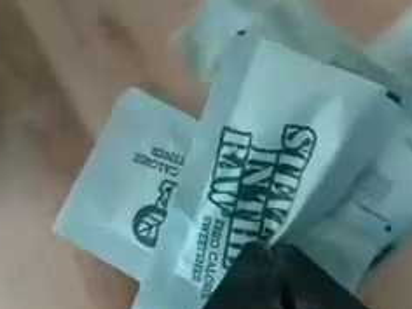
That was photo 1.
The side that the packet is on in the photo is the left.
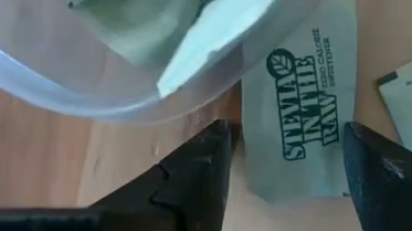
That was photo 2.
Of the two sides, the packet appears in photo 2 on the right.
